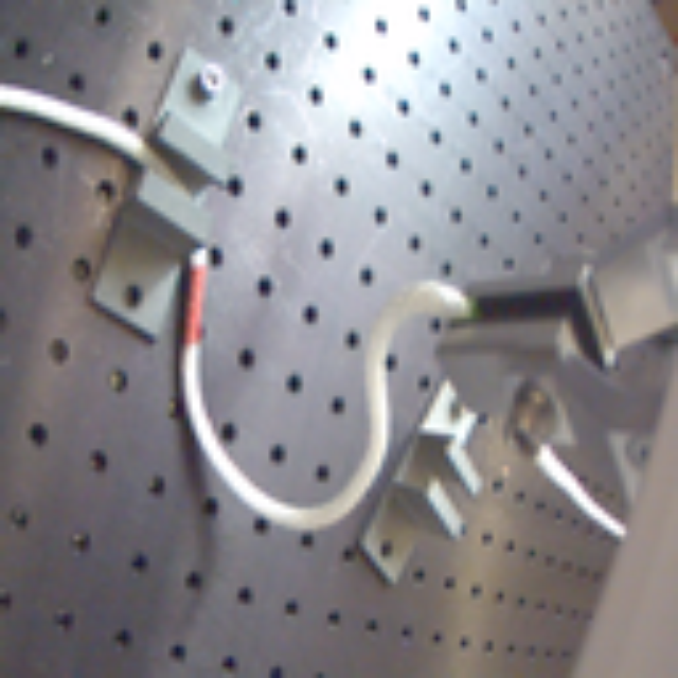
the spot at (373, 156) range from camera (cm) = 27
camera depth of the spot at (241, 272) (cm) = 23
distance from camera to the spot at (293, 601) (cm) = 26
